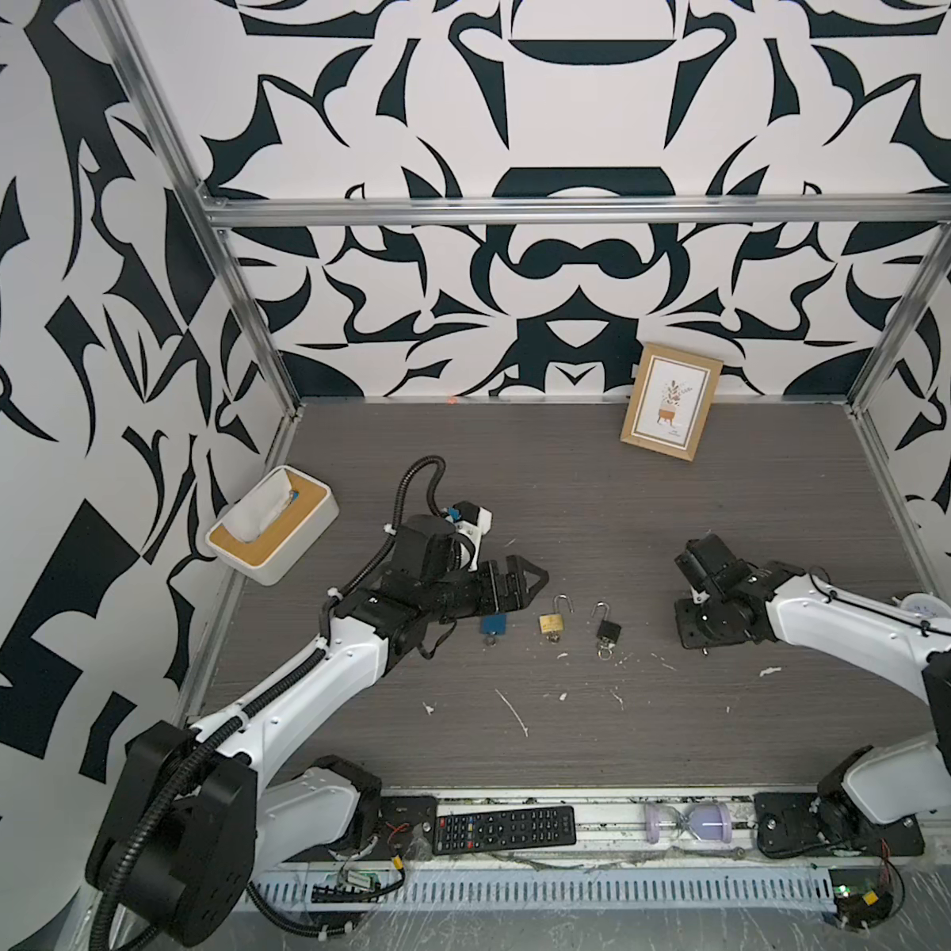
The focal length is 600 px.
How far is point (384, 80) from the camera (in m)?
0.823
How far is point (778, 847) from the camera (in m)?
0.740
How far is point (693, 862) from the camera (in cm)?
73.5
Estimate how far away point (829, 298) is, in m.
1.109
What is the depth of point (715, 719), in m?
0.843
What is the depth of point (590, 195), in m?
0.957
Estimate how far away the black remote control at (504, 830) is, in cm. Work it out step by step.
Edge pixels: (434, 835), (574, 824)
True size ≈ 17.4 cm
Size in pixels = √((574 − 434)² + (835 − 824)²) = 140 px
Distance from the camera = focal length × true size ÷ size in pixels = 600 × 17.4 ÷ 140 = 74.6 cm
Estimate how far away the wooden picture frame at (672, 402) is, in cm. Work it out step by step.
Edge pixels: (659, 454), (685, 350)
True size ≈ 20.0 cm
Size in pixels = √((685 − 659)² + (454 − 350)²) = 107 px
Distance from the camera = focal length × true size ÷ size in pixels = 600 × 20.0 ÷ 107 = 112.1 cm
